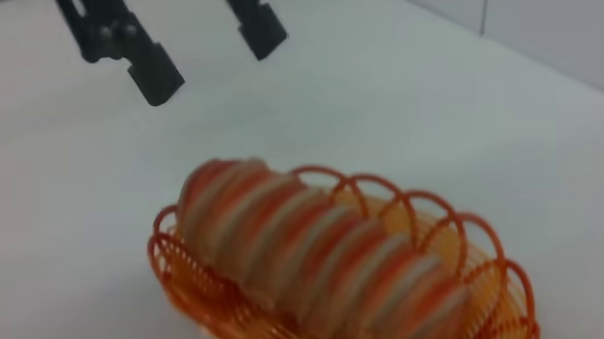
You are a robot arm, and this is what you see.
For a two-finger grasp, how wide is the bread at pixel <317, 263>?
about 5.9 cm
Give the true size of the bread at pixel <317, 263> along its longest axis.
about 15.1 cm
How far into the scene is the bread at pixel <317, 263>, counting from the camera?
about 30.4 cm
